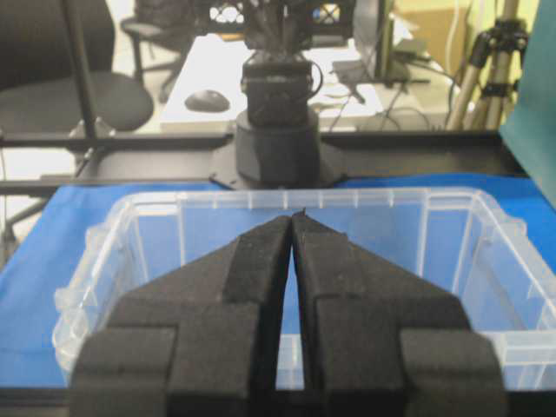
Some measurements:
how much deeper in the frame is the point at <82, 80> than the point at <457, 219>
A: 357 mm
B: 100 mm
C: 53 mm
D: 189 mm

A: 357 mm

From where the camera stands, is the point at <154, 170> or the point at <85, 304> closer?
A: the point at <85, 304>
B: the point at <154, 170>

A: the point at <85, 304>

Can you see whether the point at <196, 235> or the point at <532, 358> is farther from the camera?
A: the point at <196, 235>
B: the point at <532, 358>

A: the point at <196, 235>

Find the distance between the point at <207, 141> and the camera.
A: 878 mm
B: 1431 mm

A: 878 mm

